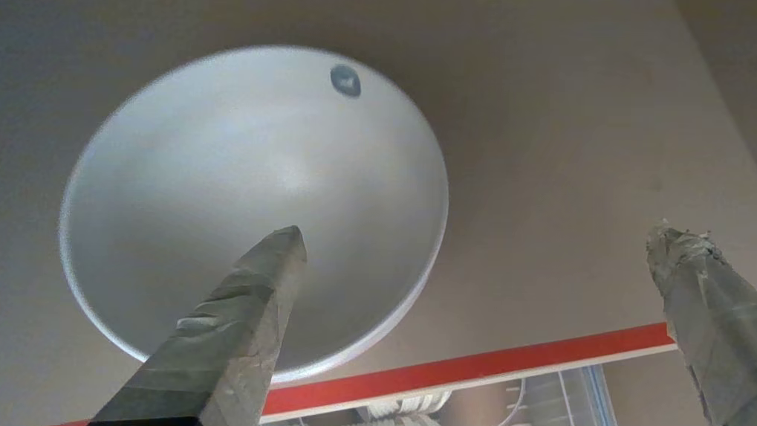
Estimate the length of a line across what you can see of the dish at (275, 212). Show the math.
True span: about 12.2 cm
Endpoints: (69, 180), (442, 238)
Span in pixels = sqrt((442 - 69)^2 + (238 - 180)^2) = 377 px
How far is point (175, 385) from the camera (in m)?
0.077
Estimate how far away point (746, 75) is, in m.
0.223
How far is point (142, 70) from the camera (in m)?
0.250
